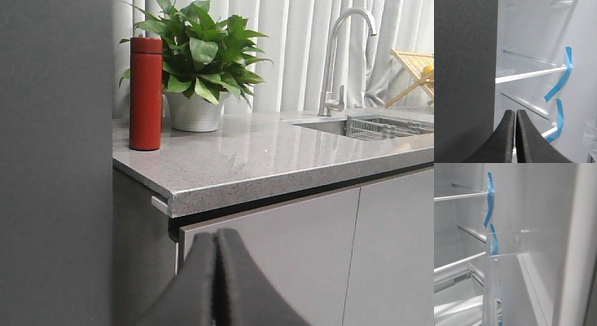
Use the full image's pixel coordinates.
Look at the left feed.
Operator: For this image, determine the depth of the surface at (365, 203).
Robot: It's 98.7cm away.
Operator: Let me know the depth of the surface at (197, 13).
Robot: It's 111.2cm away.
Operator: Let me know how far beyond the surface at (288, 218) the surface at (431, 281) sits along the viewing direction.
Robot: by 49.9cm
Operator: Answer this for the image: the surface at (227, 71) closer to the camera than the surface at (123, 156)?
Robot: No
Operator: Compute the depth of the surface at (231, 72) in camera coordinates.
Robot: It's about 114.4cm away.
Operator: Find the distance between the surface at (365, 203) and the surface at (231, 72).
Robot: Around 50.9cm, point to point.
